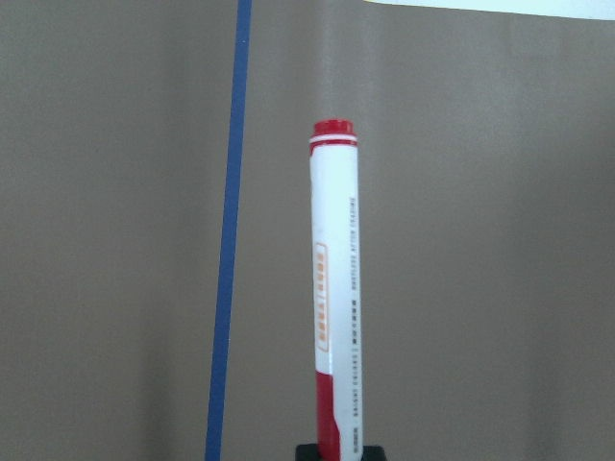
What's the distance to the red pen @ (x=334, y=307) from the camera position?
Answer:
0.134 m
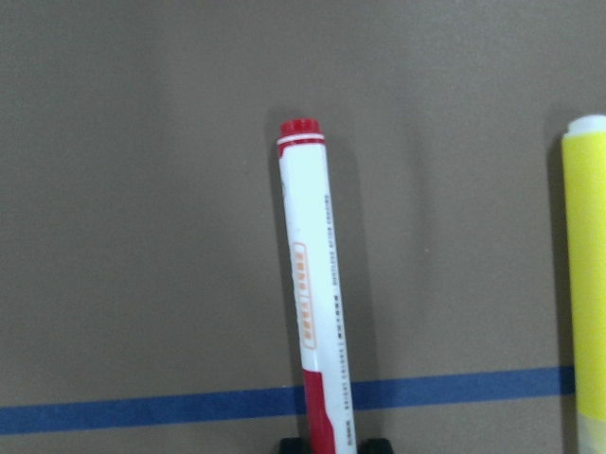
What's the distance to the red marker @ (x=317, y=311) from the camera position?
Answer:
0.137 m
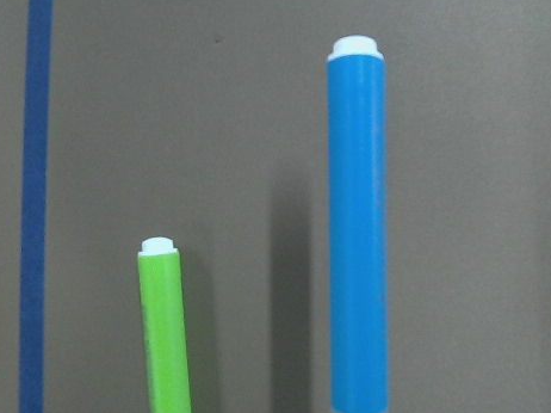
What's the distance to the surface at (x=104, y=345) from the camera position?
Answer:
0.219 m
